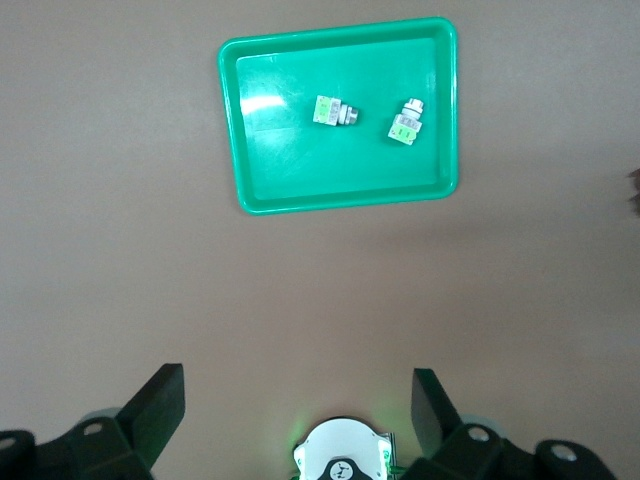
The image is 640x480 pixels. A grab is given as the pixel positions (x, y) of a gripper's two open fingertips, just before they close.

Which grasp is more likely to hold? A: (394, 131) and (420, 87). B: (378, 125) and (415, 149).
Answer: B

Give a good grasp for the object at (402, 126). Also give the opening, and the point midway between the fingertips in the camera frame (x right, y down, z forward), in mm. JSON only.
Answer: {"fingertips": [[387, 113], [423, 128]], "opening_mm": 58, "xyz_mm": [124, -185, 580]}

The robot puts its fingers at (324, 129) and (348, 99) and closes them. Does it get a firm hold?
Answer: Yes

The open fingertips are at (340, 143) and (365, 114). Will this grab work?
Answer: No

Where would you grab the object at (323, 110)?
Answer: [[331, 132], [339, 93]]

